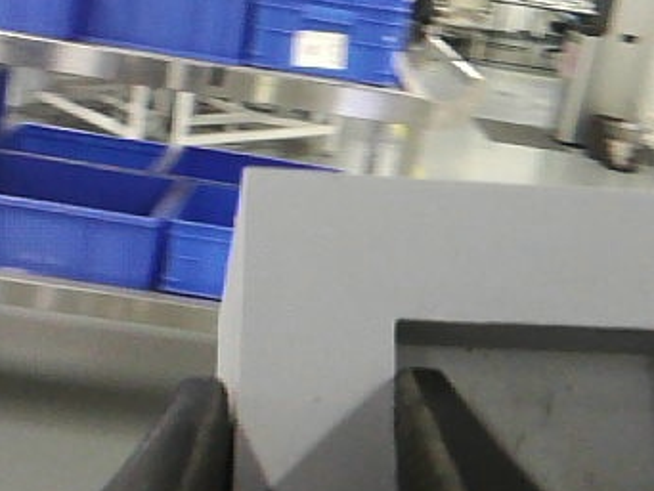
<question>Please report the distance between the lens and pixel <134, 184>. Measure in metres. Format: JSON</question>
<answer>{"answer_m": 2.227}</answer>
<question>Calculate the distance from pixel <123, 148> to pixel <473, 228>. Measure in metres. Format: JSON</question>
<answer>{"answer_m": 2.388}</answer>
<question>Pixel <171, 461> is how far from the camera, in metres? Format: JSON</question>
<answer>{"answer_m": 0.095}</answer>
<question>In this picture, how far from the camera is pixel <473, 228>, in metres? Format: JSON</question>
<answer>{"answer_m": 0.133}</answer>
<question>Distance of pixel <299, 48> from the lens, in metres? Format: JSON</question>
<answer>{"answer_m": 1.940}</answer>
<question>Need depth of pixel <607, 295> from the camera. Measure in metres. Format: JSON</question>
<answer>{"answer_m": 0.134}</answer>
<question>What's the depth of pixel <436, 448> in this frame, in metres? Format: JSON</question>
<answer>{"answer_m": 0.099}</answer>
